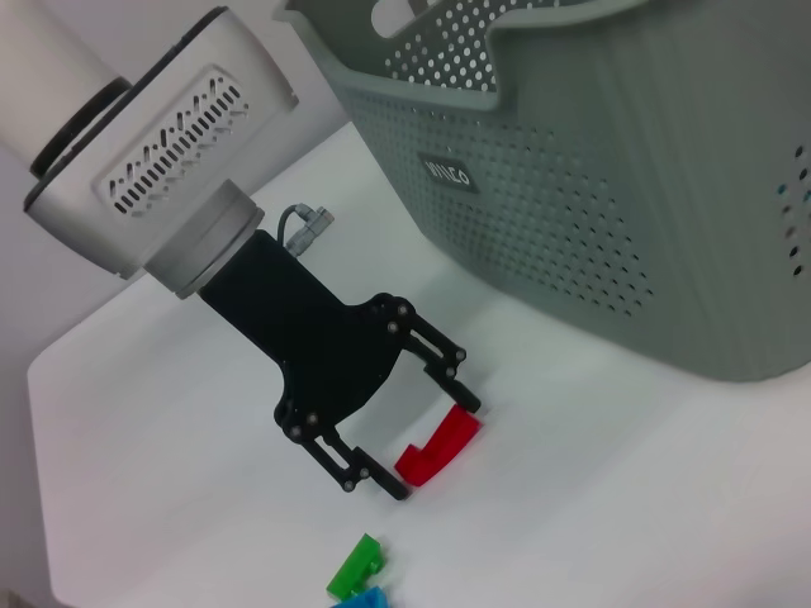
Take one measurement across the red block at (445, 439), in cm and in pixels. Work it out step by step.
True size ≈ 5.0 cm
Edge pixels: (402, 479), (472, 415)
Apparent size = √((472 − 402)² + (479 − 415)²) = 95 px
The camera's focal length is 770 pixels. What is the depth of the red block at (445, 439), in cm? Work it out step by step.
Depth = focal length × true size / apparent size = 770 × 5.0 / 95 = 40.5 cm
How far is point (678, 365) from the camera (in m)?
0.38
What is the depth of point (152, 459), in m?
0.56
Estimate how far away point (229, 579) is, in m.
0.43
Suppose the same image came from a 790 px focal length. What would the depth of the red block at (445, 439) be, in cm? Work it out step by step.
Depth = focal length × true size / apparent size = 790 × 5.0 / 95 = 41.6 cm
